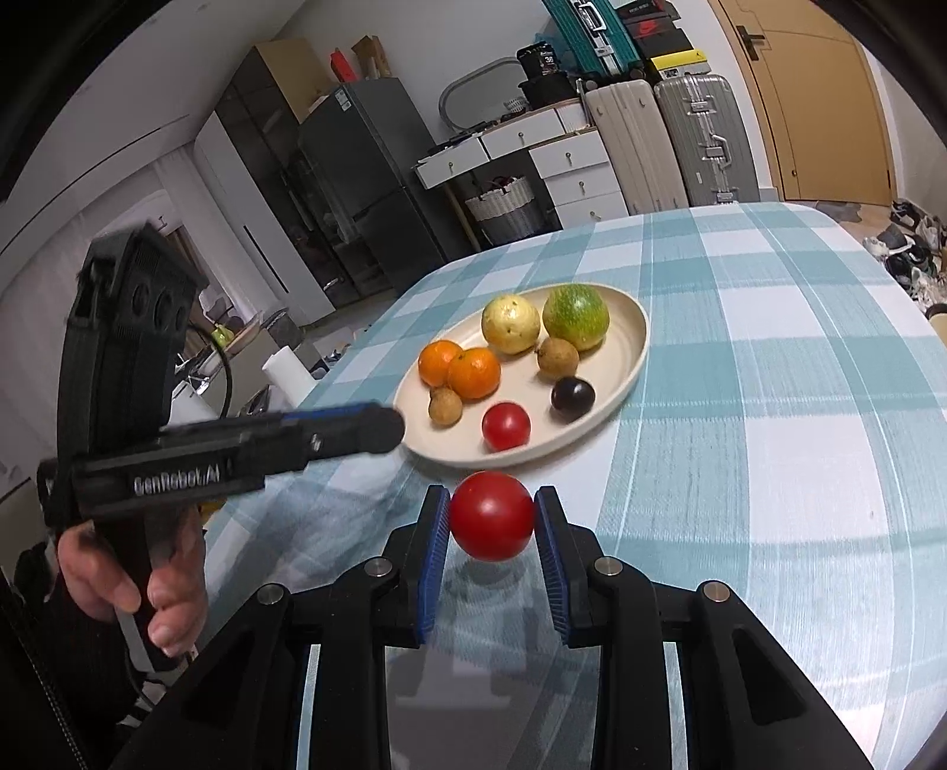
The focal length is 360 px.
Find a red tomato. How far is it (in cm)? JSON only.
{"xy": [491, 509], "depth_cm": 11.4}
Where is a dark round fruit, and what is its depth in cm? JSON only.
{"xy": [573, 397], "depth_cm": 20.3}
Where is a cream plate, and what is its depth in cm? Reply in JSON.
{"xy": [613, 367], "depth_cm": 23.2}
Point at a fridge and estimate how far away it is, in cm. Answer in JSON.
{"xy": [363, 140], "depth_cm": 149.9}
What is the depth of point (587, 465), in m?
0.19
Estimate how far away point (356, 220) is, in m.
1.96
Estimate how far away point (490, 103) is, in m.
1.50
